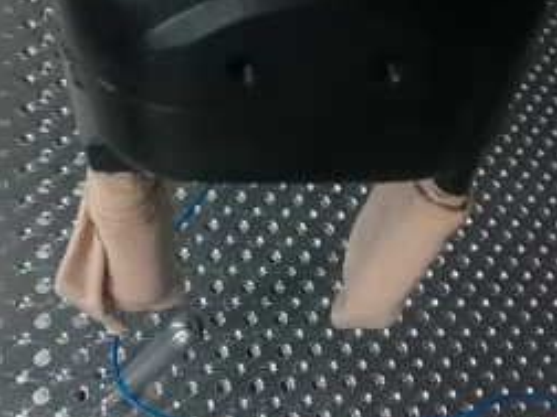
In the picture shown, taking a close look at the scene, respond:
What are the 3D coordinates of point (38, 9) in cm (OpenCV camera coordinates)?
(-15.4, -12.7, 42.8)

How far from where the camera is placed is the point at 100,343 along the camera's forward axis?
0.36 meters

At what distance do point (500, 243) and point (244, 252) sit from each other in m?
0.20

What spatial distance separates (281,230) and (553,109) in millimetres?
273

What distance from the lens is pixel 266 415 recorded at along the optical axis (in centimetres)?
38.1

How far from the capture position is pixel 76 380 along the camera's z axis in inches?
13.75

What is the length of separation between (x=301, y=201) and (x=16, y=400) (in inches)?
8.45

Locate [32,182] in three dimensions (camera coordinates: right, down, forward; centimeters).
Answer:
(-14.3, -1.6, 38.3)

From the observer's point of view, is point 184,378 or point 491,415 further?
point 491,415

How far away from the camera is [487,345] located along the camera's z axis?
45.6 centimetres

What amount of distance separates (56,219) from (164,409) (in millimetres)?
125

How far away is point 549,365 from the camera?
1.535ft

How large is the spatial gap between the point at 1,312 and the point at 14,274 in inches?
0.87

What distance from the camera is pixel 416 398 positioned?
42.1 cm

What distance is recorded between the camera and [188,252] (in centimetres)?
40.2

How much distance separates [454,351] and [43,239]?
271 mm

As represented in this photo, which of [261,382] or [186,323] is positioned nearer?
[186,323]

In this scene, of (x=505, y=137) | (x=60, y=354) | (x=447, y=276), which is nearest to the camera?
(x=60, y=354)

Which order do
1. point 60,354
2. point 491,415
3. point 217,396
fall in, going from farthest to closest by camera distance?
point 491,415
point 217,396
point 60,354

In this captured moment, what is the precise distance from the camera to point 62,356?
1.153 feet

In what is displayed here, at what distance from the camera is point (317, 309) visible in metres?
0.42

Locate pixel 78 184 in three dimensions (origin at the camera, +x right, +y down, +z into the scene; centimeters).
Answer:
(-11.9, -1.5, 39.3)

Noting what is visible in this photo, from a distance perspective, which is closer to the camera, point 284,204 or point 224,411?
point 224,411
